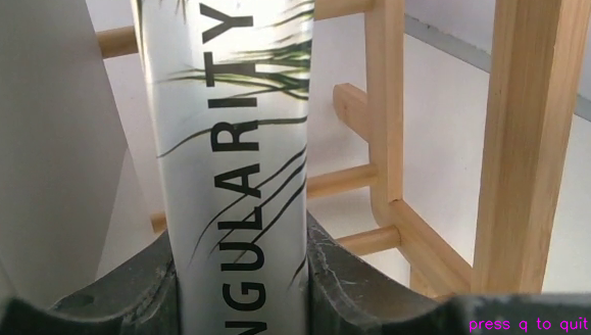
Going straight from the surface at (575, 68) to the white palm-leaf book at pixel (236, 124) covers 4.8 inches.
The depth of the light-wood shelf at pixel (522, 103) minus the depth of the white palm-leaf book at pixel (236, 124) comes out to 3.1 inches.
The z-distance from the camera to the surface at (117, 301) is 2.8 inches.
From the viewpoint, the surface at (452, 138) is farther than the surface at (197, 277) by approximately 11.1 inches.
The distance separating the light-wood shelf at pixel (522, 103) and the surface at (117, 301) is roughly 5.9 inches.
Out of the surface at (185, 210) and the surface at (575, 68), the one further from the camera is the surface at (575, 68).
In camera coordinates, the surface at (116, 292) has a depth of 3.0 inches.
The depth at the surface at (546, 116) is 6.1 inches.
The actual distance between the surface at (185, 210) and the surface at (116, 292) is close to 0.8 inches.
